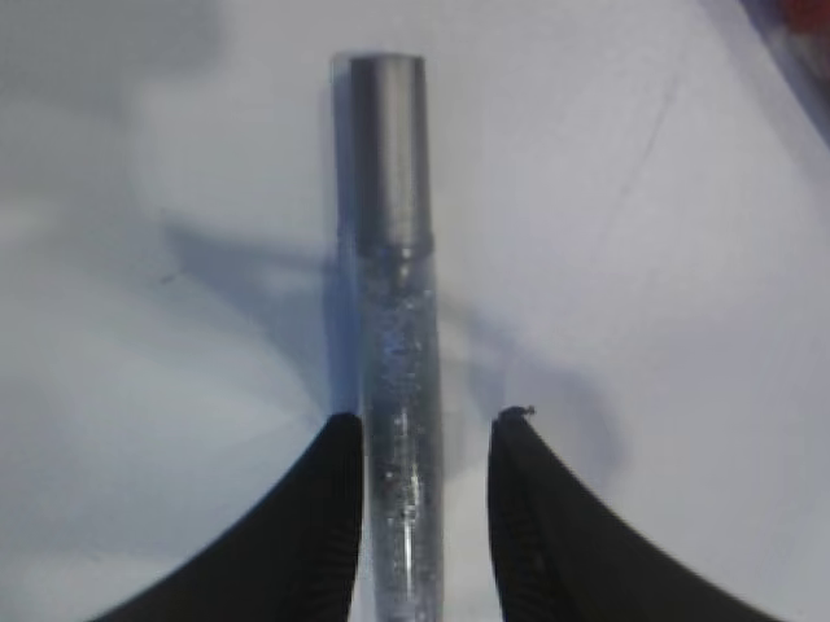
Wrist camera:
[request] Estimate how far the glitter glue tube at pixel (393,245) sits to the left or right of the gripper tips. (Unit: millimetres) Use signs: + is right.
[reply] -6
